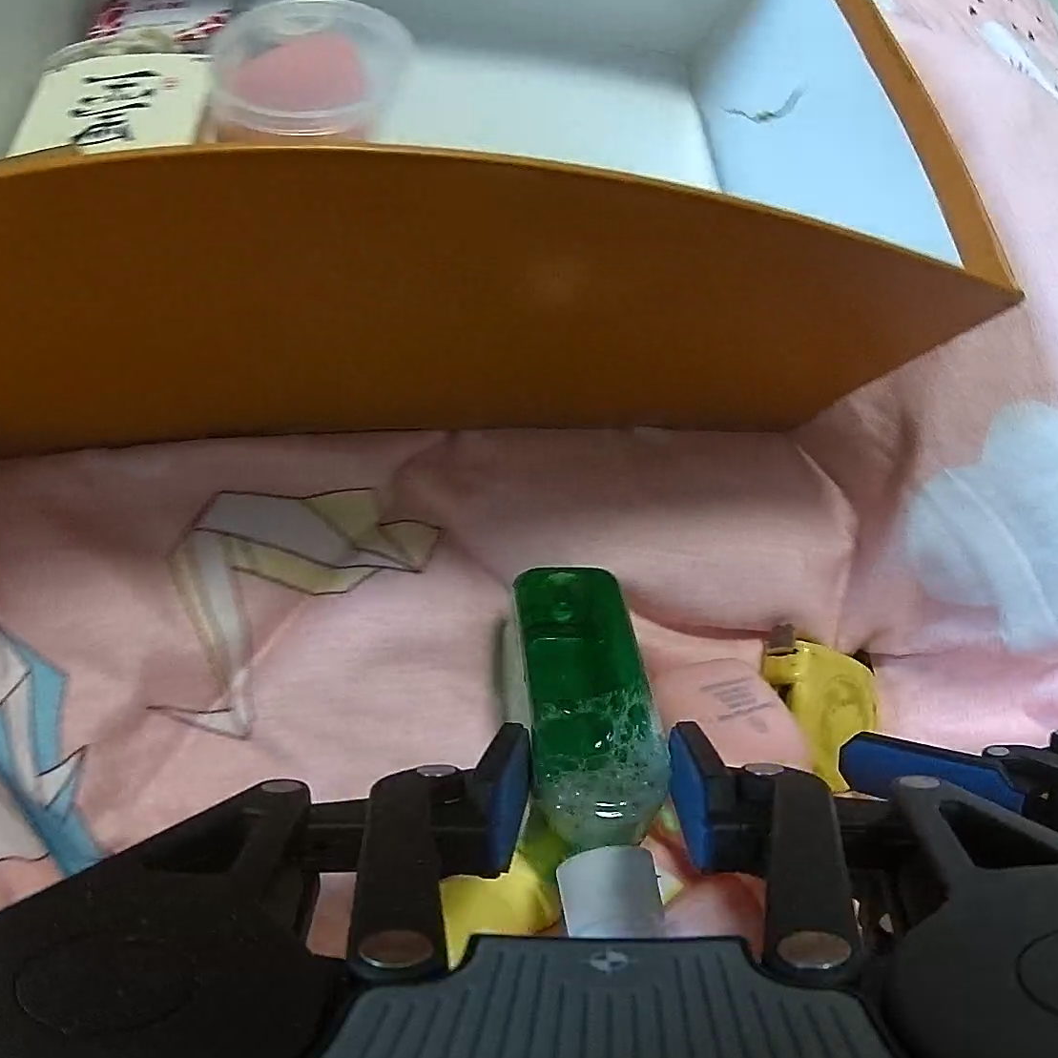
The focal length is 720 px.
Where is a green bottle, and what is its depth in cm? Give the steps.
Pixel: (595, 734)
Edges: (529, 712), (651, 700)
Apparent size = √((651 − 529)² + (712 − 700)²) = 123 px
True size ≈ 2.8 cm
Distance = focal length × true size / apparent size = 720 × 2.8 / 123 = 16.4 cm
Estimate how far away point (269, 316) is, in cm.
13.0
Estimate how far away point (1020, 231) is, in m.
0.22
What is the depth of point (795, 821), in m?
0.09
